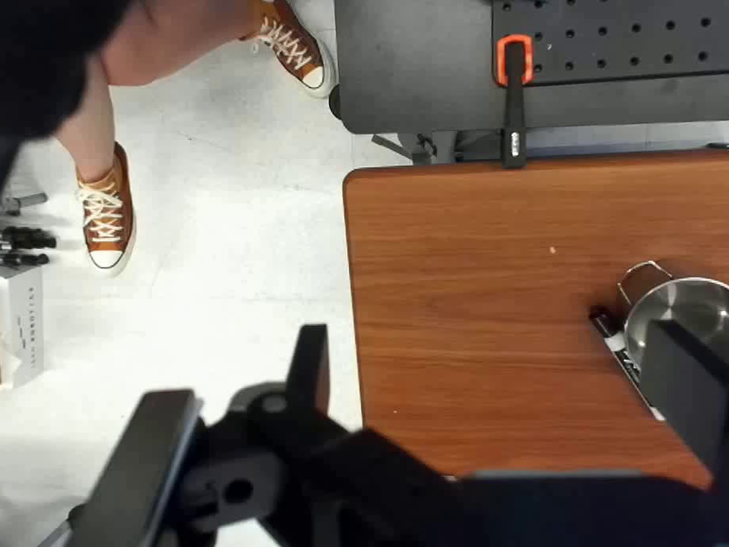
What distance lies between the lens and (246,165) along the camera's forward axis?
151.0 cm

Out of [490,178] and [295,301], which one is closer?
[490,178]

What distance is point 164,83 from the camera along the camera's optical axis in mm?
1515

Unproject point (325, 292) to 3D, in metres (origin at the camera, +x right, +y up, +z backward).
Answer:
(-0.102, -0.052, -1.554)

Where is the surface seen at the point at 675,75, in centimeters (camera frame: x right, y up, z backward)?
(25.7, 16.3, -47.2)

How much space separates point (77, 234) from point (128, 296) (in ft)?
0.741

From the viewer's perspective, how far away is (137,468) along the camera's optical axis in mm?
96

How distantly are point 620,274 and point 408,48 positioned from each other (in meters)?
0.280

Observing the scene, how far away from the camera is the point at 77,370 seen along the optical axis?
6.025 feet

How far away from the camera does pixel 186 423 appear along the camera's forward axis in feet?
0.356

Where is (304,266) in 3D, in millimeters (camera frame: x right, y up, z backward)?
(-158, 18, -1548)

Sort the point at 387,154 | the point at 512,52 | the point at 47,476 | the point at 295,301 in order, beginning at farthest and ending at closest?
the point at 47,476
the point at 295,301
the point at 387,154
the point at 512,52

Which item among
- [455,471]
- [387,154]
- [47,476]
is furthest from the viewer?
[47,476]

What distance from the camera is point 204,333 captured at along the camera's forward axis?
168.5 centimetres

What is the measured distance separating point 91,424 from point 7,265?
0.555 meters

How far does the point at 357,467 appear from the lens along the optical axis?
93mm

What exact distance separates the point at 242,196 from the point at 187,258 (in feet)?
0.822

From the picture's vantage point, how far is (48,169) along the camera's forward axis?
166.6 cm

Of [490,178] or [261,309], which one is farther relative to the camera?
[261,309]

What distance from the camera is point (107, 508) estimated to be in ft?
0.287

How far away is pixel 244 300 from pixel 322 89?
2.007 ft

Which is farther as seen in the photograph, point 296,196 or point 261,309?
point 261,309

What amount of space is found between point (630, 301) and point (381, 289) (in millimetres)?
231
